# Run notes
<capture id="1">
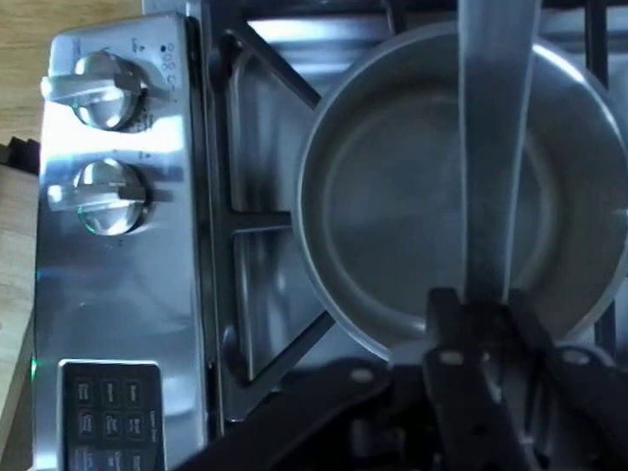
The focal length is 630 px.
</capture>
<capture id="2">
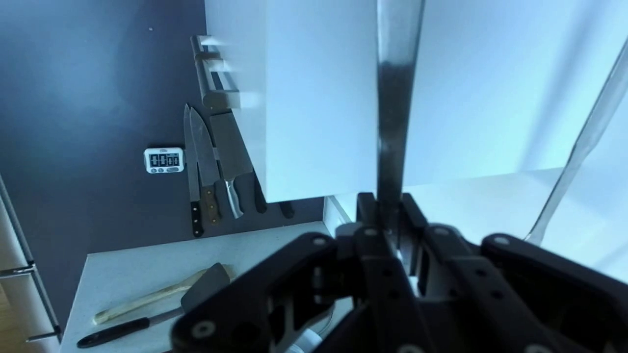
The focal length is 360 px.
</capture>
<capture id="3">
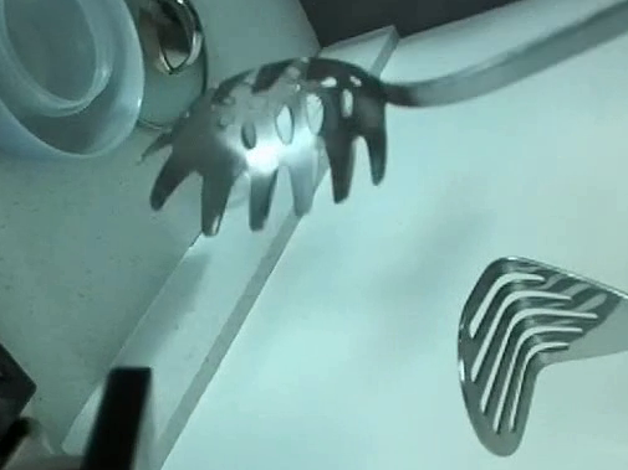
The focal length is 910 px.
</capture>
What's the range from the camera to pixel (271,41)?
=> 108.4 cm
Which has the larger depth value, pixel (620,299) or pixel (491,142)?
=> pixel (491,142)
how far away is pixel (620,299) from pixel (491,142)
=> 45.4 cm
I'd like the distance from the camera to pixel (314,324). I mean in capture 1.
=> 41.5 cm
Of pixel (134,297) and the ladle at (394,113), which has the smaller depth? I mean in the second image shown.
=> the ladle at (394,113)
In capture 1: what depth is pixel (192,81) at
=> 43.8 cm
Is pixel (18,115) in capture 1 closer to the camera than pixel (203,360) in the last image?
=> no
